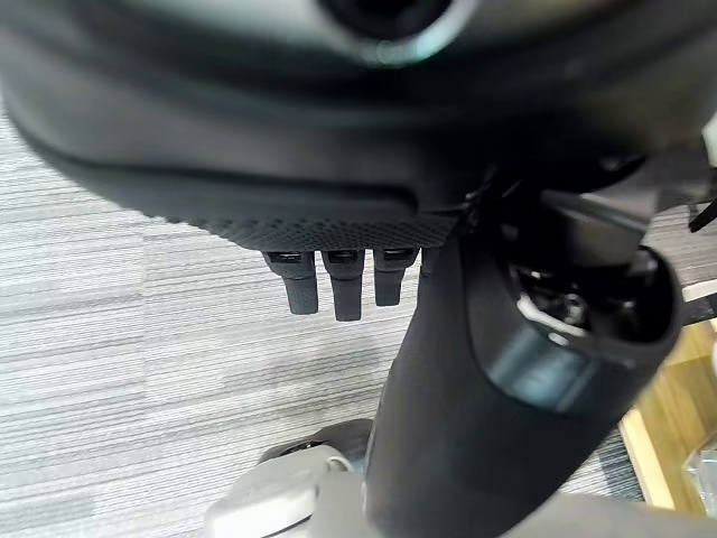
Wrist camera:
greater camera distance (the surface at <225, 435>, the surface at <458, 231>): the surface at <225, 435>
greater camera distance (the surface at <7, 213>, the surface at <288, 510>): the surface at <7, 213>
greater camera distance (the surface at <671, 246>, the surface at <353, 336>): the surface at <671, 246>
